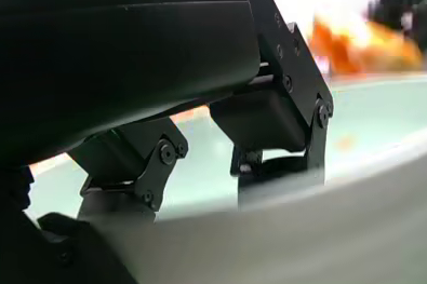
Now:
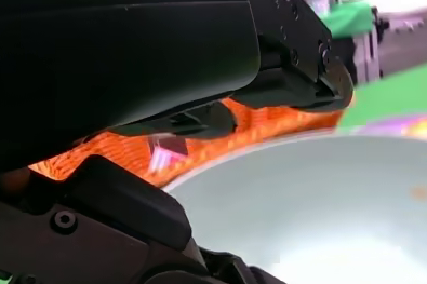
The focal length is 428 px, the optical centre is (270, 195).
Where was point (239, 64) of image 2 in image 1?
on the gripper
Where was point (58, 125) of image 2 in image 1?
on the gripper
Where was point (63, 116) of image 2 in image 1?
on the gripper
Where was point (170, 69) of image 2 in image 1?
on the gripper
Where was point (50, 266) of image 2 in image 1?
on the gripper
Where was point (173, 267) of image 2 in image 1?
on the gripper
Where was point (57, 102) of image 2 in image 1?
on the gripper
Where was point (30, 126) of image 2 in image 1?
on the gripper
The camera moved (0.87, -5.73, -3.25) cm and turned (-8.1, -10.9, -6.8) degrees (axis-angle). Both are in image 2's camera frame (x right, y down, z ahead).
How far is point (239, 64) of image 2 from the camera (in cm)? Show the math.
In image 1: it moves with the camera, so can't triangulate
Estimated depth ≈ 9.4 cm
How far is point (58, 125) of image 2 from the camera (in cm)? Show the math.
In image 1: it moves with the camera, so can't triangulate
Estimated depth ≈ 6.9 cm
